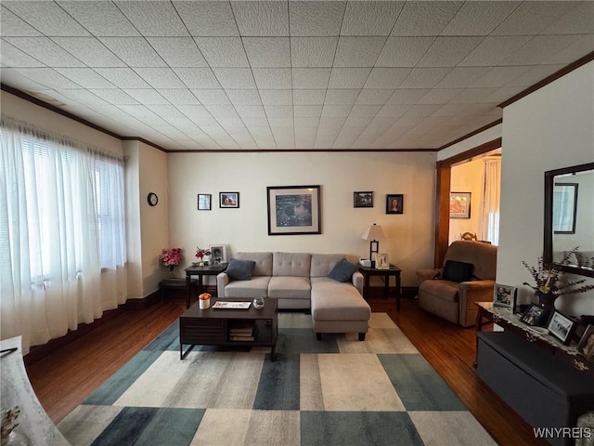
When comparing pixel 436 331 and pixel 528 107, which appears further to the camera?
pixel 436 331

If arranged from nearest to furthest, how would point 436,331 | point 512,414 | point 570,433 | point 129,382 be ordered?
point 570,433 → point 512,414 → point 129,382 → point 436,331

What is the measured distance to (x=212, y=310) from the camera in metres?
2.73

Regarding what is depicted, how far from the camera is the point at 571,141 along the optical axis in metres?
1.97

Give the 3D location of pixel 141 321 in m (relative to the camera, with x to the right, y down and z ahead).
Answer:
(-2.20, 1.38, 3.53)

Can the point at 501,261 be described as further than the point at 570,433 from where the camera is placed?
Yes

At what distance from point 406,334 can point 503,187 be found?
200 cm

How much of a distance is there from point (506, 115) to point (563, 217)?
3.99ft

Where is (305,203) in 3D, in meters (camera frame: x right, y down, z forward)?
(0.16, -0.35, 4.57)

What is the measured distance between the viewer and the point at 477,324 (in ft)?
8.45

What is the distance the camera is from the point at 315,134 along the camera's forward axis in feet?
12.0

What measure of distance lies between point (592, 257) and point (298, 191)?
3561 millimetres

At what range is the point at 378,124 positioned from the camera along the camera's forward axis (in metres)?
3.25

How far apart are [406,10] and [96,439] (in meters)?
3.28

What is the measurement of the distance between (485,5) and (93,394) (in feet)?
12.6

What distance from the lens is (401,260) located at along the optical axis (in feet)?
15.0

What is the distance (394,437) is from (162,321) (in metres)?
3.14

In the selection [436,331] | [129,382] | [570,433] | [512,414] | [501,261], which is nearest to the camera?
[570,433]

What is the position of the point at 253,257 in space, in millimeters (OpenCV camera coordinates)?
(-759, 612, 4395)

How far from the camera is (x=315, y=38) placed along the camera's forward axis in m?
1.64

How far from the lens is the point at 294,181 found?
4562 millimetres

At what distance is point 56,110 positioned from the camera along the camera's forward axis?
9.05 feet
